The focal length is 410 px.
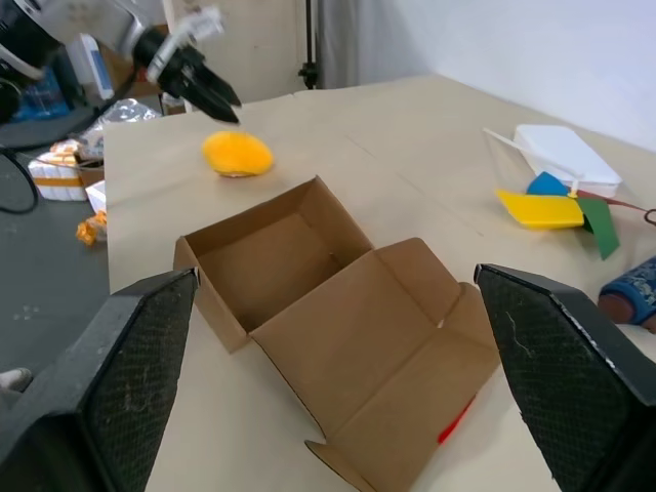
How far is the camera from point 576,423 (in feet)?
0.217

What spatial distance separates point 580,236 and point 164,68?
0.485m

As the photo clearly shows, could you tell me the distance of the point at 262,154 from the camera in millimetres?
562

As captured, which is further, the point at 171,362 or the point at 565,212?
the point at 565,212

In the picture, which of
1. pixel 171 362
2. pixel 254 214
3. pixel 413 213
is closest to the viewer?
pixel 171 362

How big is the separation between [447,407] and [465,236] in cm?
22.3

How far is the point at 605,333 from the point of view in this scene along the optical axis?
0.065 meters

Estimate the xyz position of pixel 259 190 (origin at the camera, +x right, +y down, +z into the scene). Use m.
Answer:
(-0.082, -0.075, 0.543)

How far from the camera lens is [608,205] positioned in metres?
0.448

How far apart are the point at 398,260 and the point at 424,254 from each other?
0.96 inches

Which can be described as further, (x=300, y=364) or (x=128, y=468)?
(x=300, y=364)

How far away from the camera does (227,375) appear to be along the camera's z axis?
1.012ft

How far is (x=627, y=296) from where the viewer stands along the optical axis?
0.327 m

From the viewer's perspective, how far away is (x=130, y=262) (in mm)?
427

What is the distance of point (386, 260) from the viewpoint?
1.151 ft

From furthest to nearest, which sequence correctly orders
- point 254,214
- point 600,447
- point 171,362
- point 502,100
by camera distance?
1. point 502,100
2. point 254,214
3. point 171,362
4. point 600,447

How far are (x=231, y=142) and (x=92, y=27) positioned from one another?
19.9 cm

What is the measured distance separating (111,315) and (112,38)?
17.77 inches

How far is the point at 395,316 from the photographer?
0.334 metres

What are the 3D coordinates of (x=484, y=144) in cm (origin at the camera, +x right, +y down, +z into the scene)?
(26.6, -16.7, 65.6)

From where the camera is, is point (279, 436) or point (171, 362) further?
point (279, 436)

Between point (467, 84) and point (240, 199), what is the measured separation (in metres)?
0.677

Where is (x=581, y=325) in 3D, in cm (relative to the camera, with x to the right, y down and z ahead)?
(4.3, 1.3, 6.7)
